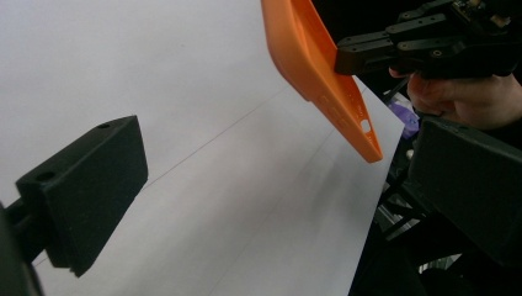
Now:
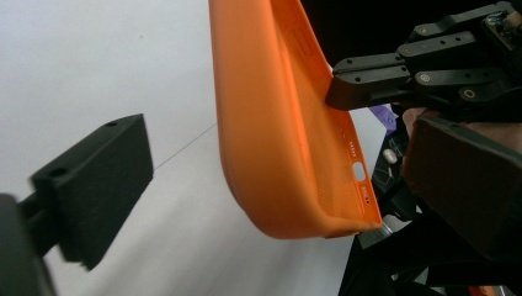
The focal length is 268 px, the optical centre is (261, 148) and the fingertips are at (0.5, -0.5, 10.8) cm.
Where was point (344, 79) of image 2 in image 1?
[344, 50]
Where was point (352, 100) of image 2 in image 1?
[353, 66]
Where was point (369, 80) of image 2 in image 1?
[362, 49]
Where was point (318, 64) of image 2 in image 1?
[325, 40]
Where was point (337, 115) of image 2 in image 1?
[345, 81]
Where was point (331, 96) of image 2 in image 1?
[338, 64]
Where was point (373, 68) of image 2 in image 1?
[366, 41]
